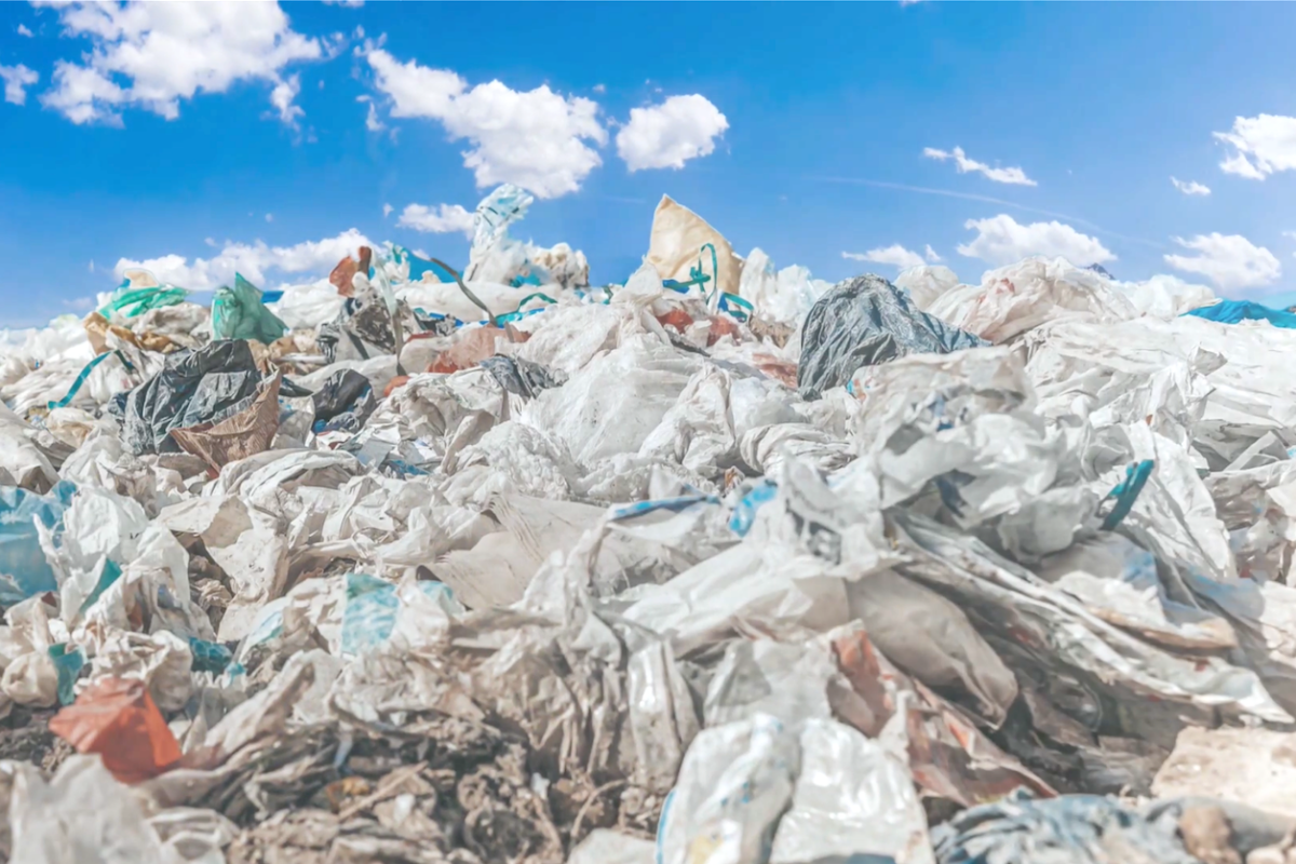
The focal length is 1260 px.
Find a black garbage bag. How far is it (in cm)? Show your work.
Position in the image: (867, 333)
Edges: (801, 346), (986, 342)
Size in the image = sqrt((986 - 801)^2 + (346 - 342)^2) = 185 px
Physical size ≈ 48.4 cm
Depth = focal length * physical size / size in the image = 1260 * 48.4 / 185 = 329.6 cm
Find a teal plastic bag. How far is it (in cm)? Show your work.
Position in the image: (377, 610)
Edges: (342, 628), (440, 582)
Size in the image = sqrt((440 - 342)^2 + (628 - 582)^2) = 108 px
Physical size ≈ 17.3 cm
Depth = focal length * physical size / size in the image = 1260 * 17.3 / 108 = 201.8 cm
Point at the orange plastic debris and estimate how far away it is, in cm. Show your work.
Position in the image: (119, 729)
Edges: (72, 703), (175, 761)
Size in the image = sqrt((175 - 72)^2 + (761 - 703)^2) = 118 px
Physical size ≈ 16.6 cm
Depth = focal length * physical size / size in the image = 1260 * 16.6 / 118 = 177.3 cm
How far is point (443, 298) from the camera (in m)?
5.130
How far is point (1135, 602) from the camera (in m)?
1.837
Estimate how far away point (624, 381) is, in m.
3.149
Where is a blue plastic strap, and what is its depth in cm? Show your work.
Position in the image: (659, 505)
Edges: (608, 513), (717, 498)
Size in the image = sqrt((717 - 608)^2 + (513 - 498)^2) = 110 px
Physical size ≈ 17.8 cm
Depth = focal length * physical size / size in the image = 1260 * 17.8 / 110 = 203.9 cm
